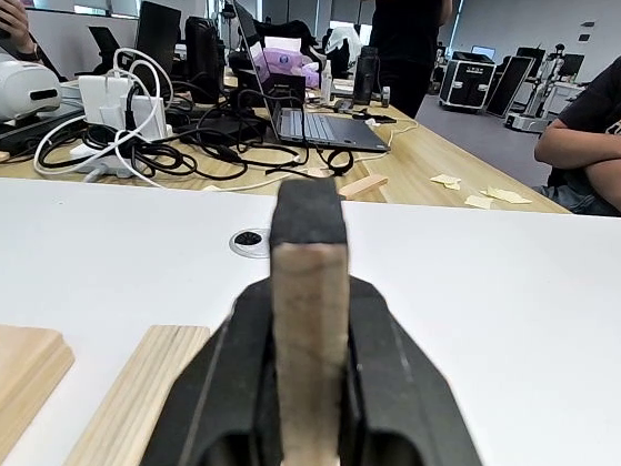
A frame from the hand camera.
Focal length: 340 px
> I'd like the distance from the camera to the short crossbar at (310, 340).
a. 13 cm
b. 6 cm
b
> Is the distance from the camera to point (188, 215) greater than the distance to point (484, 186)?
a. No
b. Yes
a
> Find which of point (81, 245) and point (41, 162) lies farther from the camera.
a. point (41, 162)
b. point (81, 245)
a
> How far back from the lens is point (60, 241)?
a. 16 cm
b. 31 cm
b
